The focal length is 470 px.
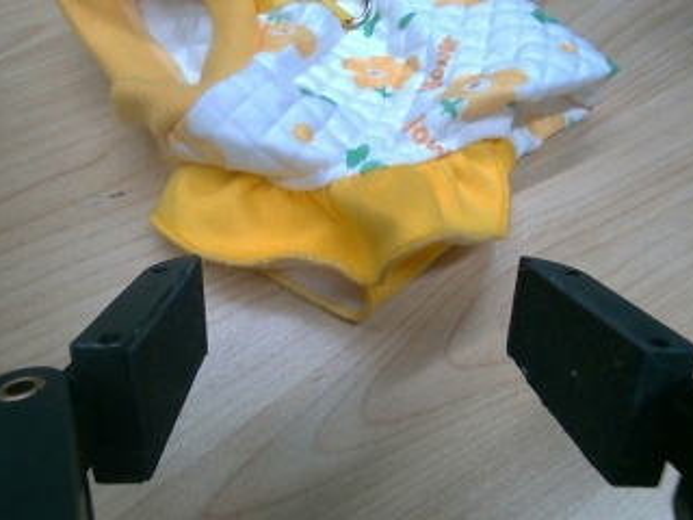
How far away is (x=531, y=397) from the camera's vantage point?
5.31 inches

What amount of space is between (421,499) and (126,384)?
0.086 metres

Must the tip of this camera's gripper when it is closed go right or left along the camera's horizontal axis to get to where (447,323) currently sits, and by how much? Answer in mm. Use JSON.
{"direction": "right", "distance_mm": 28}

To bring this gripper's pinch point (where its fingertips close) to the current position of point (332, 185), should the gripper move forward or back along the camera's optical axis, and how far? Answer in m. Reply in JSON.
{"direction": "forward", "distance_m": 0.025}

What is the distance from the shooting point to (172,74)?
0.581 feet

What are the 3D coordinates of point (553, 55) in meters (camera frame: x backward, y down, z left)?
(-0.170, -0.072, -0.072)

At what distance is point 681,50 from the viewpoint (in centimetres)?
22.6

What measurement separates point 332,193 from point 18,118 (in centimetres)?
13.6

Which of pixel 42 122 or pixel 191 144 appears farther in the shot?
pixel 42 122

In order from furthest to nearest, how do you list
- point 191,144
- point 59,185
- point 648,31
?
point 648,31 → point 59,185 → point 191,144

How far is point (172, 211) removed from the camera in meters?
0.141

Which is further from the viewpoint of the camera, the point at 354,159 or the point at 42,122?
the point at 42,122

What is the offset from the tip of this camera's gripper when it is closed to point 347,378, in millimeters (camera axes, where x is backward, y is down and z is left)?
(-20, 26, 2)

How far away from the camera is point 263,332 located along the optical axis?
0.138m

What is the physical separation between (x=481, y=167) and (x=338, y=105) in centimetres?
5.1

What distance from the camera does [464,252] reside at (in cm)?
15.8

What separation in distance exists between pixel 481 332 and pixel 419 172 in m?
0.052

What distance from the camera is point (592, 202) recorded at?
0.174 metres

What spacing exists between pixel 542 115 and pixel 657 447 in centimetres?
14.2

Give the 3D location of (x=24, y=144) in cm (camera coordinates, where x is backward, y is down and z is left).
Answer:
(-16.9, -4.4, 12.2)

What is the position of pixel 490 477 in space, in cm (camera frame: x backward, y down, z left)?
(-12.4, 5.6, -3.7)

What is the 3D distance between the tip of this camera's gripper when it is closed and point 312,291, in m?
0.033

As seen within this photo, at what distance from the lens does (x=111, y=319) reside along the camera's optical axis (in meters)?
0.070

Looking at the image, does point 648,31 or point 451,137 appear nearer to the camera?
point 451,137

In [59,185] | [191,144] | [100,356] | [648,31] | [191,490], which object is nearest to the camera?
[100,356]

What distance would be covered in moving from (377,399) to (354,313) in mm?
26

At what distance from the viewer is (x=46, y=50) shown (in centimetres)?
19.8
